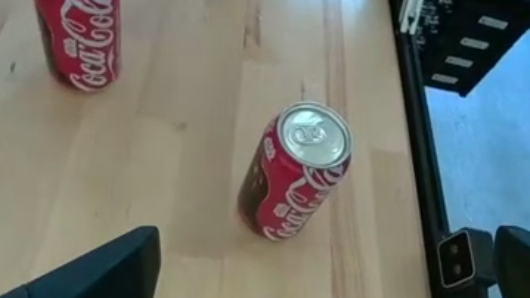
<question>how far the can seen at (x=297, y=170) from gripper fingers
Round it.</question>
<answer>22 cm.</answer>
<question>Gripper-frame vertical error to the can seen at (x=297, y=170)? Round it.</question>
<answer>Down by 6 cm.</answer>
